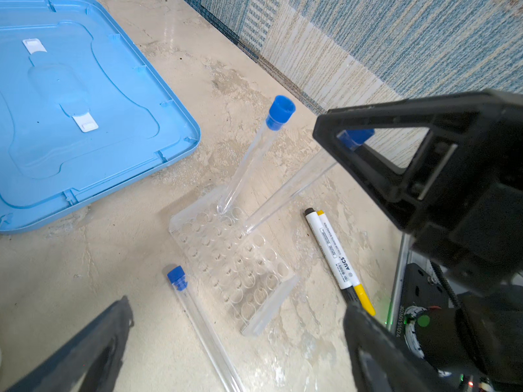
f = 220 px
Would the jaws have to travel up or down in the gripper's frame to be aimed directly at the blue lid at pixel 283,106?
Up.
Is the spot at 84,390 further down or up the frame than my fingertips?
Down.
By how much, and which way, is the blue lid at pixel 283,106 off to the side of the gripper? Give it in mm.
Right by 34 millimetres.
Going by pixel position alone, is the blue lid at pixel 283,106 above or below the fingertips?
Above.
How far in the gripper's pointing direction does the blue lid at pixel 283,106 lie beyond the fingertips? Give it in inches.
3.8 inches.
